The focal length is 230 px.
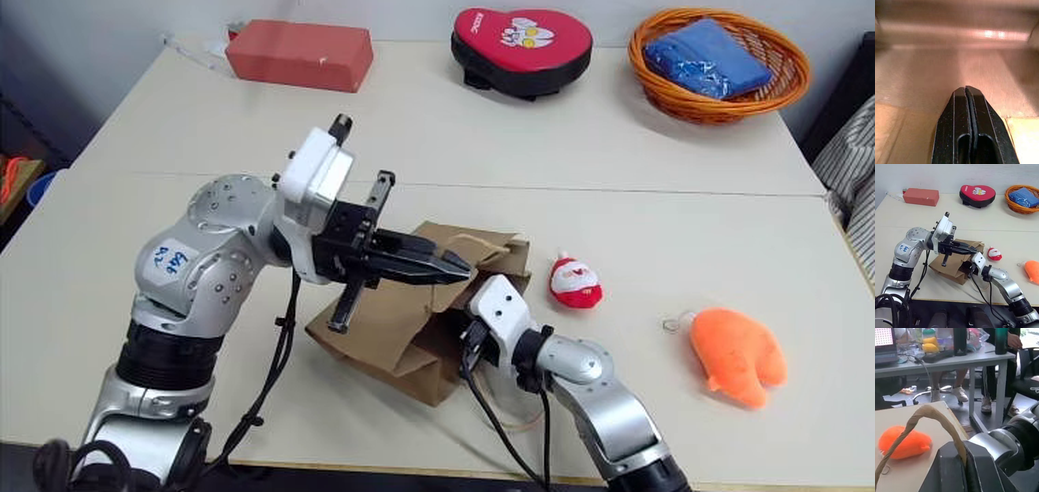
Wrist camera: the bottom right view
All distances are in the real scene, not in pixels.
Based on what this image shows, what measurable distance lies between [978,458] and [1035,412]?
28.6 cm

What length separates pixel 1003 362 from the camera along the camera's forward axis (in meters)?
1.310

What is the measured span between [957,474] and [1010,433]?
0.244 metres

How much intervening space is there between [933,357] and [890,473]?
91.9cm

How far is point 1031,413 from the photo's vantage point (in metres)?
0.345

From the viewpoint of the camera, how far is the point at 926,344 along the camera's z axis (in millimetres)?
1307

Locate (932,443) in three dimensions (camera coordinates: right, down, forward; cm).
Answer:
(-5.3, 7.3, 48.5)

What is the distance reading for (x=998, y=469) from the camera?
0.073 metres

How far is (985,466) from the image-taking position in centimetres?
7.3

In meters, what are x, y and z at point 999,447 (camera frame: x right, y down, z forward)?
(0.052, 0.046, 0.283)

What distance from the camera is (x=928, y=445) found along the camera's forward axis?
46.3 cm

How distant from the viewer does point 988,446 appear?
0.282m

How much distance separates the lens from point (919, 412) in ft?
0.305

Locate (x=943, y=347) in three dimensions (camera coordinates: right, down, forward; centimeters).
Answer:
(-7.8, -36.3, 137.0)

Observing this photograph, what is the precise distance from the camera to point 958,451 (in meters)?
0.081
